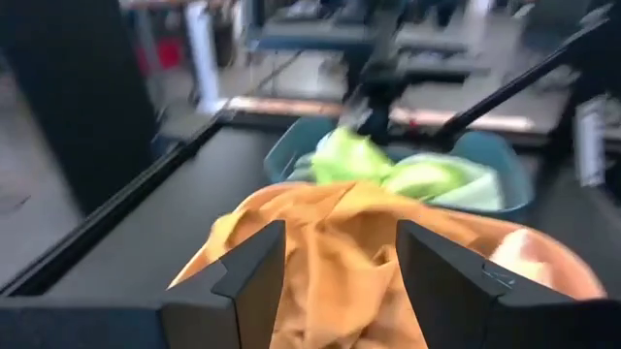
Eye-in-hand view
What is the depth value of the point at (x=571, y=109)?
approx. 580 millimeters
The point at (x=429, y=238) or the point at (x=200, y=38): which one is nearer the camera?
the point at (x=429, y=238)
Looking at this photo, is the point at (x=442, y=189) or the point at (x=74, y=111) farther from where the picture was taken?
the point at (x=74, y=111)
Taking 2000 millimeters as the threshold, is the point at (x=47, y=120) beyond it from the camera?
no
How far away from the viewer does the point at (x=456, y=258) sit?
approx. 76 millimeters
Distance, the point at (x=200, y=38) to the point at (x=47, y=120)?
approx. 1713 millimeters
What's the as-the-crow-flies distance from the point at (x=429, y=238) to the point at (x=571, y=109)?
approx. 682 millimeters
